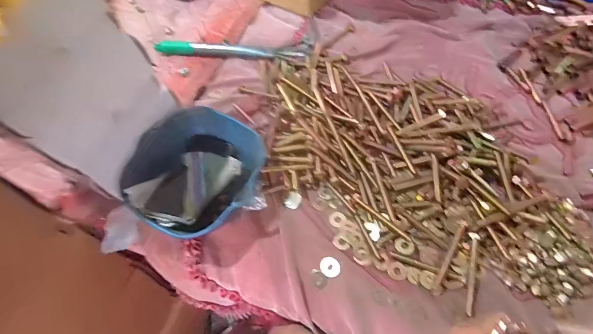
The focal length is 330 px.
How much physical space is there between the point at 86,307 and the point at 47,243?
14.8 centimetres

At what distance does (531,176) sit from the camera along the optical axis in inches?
20.45

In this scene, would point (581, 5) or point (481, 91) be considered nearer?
point (481, 91)

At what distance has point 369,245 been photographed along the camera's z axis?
47.1cm

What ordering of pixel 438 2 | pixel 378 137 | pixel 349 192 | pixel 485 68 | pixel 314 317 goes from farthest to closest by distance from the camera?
pixel 438 2, pixel 485 68, pixel 378 137, pixel 349 192, pixel 314 317

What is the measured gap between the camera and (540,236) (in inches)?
17.70

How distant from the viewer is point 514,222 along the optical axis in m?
0.456

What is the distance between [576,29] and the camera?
0.632m

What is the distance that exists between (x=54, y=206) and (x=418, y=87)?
1.995 ft

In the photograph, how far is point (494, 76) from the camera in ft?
2.030

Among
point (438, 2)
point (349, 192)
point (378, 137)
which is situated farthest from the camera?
point (438, 2)

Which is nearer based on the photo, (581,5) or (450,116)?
(450,116)

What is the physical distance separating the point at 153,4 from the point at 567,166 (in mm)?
898

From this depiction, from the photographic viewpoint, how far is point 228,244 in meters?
0.493

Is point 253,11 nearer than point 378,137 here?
No

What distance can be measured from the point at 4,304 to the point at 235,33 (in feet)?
1.962

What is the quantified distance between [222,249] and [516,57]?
0.663 m

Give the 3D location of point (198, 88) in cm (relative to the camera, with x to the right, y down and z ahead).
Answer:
(-19.2, -15.3, 65.1)

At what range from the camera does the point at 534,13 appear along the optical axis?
70.3 centimetres

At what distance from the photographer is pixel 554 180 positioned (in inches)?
20.30

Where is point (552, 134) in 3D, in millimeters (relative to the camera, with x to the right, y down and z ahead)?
(438, -56, 552)

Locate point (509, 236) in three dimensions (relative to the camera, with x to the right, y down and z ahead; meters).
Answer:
(0.297, 0.096, 0.454)

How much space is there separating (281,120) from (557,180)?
0.456 m
